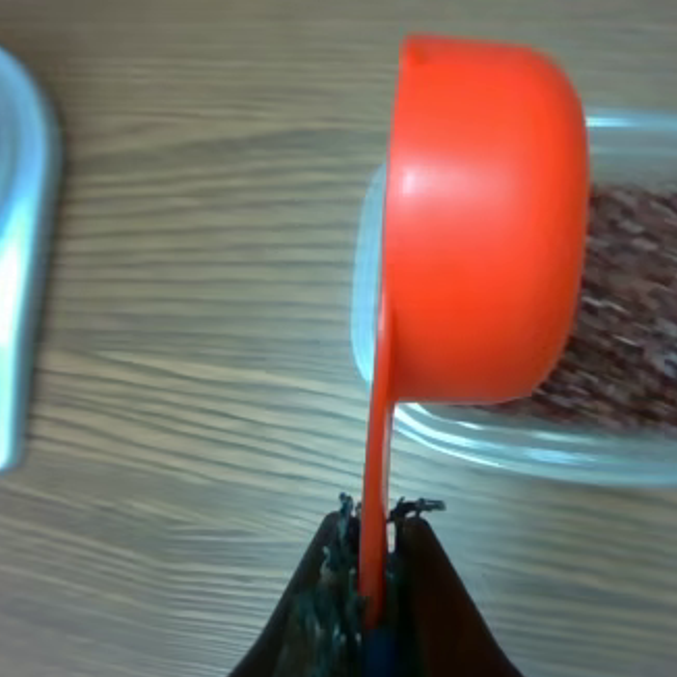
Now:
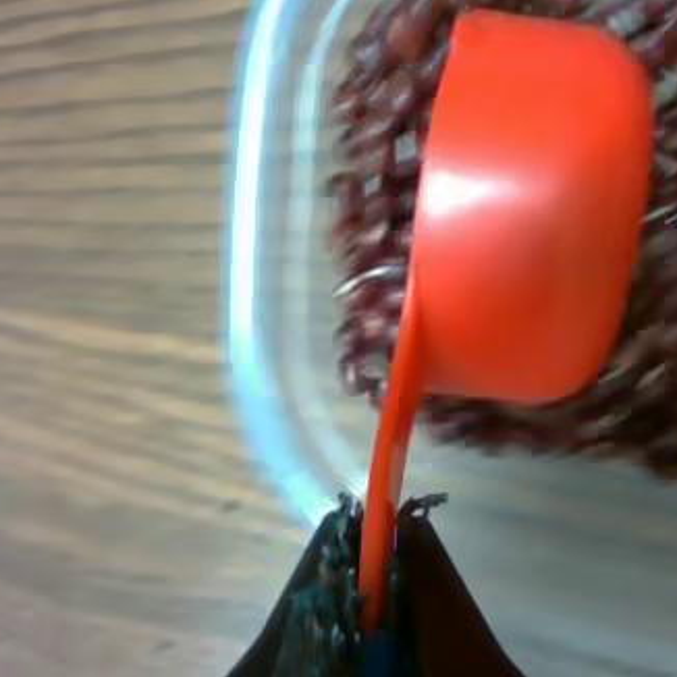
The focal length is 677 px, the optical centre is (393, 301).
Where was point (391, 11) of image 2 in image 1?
hidden
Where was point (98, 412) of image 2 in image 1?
[206, 420]
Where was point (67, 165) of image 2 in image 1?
[199, 265]
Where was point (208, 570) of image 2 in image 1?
[276, 523]
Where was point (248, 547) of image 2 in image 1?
[313, 505]
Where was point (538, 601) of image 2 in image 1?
[489, 525]
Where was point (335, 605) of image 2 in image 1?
on the gripper
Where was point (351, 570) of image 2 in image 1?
on the gripper
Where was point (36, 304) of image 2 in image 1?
[168, 351]
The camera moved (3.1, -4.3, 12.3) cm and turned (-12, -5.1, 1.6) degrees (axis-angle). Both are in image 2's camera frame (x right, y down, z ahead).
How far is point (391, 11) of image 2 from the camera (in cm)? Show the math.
Same point in image 1: hidden, so can't triangulate
Depth by eye: about 16.8 cm
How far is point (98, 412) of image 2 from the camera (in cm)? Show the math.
Same point in image 1: (206, 420)
Lens distortion: small
Corrected for the turn = (206, 420) rotated by (12, 5.1, -1.6) degrees = (273, 280)
Parallax in x = 273 - 98 = 175 px
Pixels from centre = 273 - 393 = -120 px
Depth = (focal length * move right - pixels from centre * move ahead) / parallax = (677 * 3.1 - (-120) * 12.3) / 175 = (2098.7 - (-1476)) / 175 = 3574.7 / 175 = 20.4 cm
